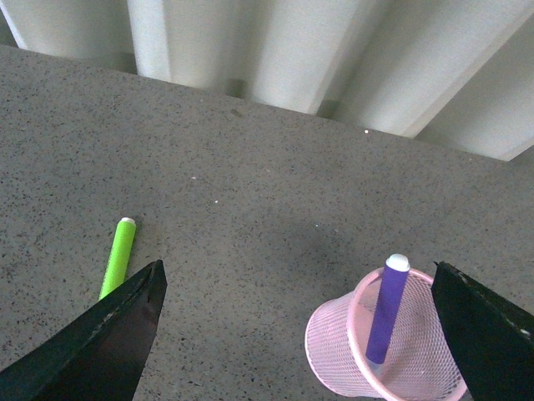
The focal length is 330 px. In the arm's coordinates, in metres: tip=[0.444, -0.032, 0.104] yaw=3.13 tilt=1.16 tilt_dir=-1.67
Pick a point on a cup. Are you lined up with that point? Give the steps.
Cup: pixel (334, 352)
Where the gripper would land, going straight down: (222, 378)
Offset right in the picture ≈ 0.070 m
Offset up in the picture ≈ 0.011 m
Picture right, in the arm's axes = (cos(yaw), sin(yaw)) = (cos(3.13), sin(3.13)) = (-1.000, 0.012)
Picture up, in the arm's axes = (-sin(yaw), cos(yaw)) = (-0.012, -1.000)
Move = offset right × picture right + offset up × picture up = 0.070 × (-1.000, 0.012) + 0.011 × (-0.012, -1.000) = (-0.070, -0.010) m
New position = tip + move = (0.444, -0.032) + (-0.070, -0.010) = (0.374, -0.042) m
Distance to move = √((-0.070)² + (-0.010)²) = 0.071 m
Lined up (within 0.02 m)? 0.071 ≥ 0.02, so no
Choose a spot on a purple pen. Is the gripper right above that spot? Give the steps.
Purple pen: pixel (385, 316)
Where the gripper would land, going straight down: (222, 378)
Offset right in the picture ≈ 0.100 m
Offset up in the picture ≈ 0.030 m
Picture right, in the arm's axes = (cos(yaw), sin(yaw)) = (cos(3.13), sin(3.13)) = (-1.000, 0.012)
Picture up, in the arm's axes = (-sin(yaw), cos(yaw)) = (-0.012, -1.000)
Move = offset right × picture right + offset up × picture up = 0.100 × (-1.000, 0.012) + 0.030 × (-0.012, -1.000) = (-0.100, -0.029) m
New position = tip + move = (0.444, -0.032) + (-0.100, -0.029) = (0.344, -0.061) m
Distance to move = √((-0.100)² + (-0.029)²) = 0.104 m
Lined up (within 0.02 m)? 0.104 ≥ 0.02, so no
